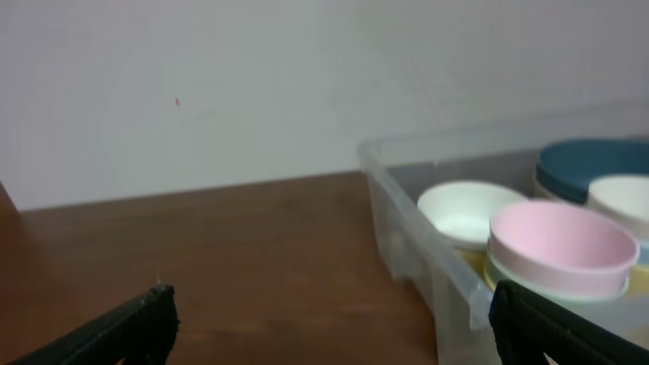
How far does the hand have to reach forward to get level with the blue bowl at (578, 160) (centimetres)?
27.3
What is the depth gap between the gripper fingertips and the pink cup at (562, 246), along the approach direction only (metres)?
0.103
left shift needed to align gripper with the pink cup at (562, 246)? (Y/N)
N
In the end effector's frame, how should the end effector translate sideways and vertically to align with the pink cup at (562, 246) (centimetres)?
right: 15.5; down: 5.9
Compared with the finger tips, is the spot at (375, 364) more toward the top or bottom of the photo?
bottom
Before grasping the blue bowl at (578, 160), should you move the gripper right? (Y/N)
Y
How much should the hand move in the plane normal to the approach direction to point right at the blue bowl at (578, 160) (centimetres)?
right: 28.6; down: 6.8
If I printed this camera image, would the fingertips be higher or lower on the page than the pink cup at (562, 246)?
lower
